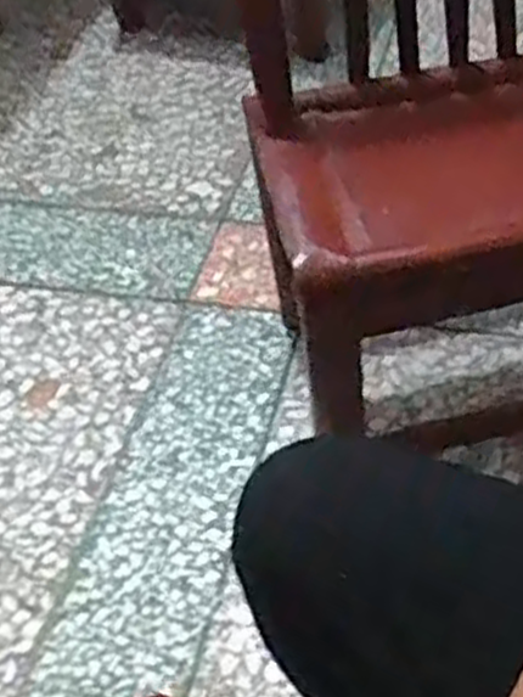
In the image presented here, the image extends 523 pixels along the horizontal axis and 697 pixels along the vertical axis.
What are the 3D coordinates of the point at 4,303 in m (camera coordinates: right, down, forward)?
(-0.312, -0.057, 1.205)

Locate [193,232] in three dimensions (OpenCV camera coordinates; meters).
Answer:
(-0.085, -0.151, 1.239)

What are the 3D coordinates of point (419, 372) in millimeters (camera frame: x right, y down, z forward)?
(178, 27, 1051)

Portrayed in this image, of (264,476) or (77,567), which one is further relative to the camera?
(77,567)

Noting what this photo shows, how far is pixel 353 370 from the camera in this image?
0.807 metres

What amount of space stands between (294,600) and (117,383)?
63.9cm

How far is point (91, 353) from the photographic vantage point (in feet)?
3.735

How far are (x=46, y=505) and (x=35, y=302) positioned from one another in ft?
0.966

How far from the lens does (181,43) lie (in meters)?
1.508

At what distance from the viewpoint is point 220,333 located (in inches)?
44.22

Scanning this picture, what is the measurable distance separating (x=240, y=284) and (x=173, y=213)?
16.3cm

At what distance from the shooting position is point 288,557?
1.636ft

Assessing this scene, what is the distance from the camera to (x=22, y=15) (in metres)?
1.593

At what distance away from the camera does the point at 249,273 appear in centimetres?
118.3

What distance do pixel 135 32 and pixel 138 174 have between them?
34.3 centimetres

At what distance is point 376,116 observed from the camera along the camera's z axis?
2.753ft

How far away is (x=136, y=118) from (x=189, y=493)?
0.652m

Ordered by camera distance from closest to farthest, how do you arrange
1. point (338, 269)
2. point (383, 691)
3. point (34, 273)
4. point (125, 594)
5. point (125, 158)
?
1. point (383, 691)
2. point (338, 269)
3. point (125, 594)
4. point (34, 273)
5. point (125, 158)

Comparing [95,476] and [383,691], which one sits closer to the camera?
[383,691]

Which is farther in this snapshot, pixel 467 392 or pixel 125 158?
pixel 125 158

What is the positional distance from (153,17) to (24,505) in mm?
848

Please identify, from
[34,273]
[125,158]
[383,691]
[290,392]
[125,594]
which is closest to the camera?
[383,691]

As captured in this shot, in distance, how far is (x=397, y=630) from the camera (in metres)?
0.481
